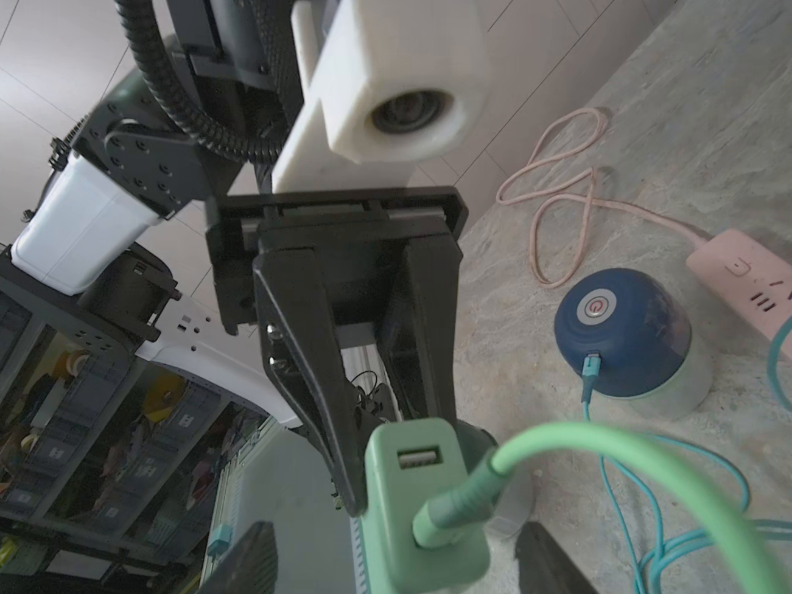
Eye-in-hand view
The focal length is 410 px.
the pink power strip @ (776, 292) offset left or right: 283 mm to the right
viewer distance to the pink power strip @ (776, 292): 304 mm
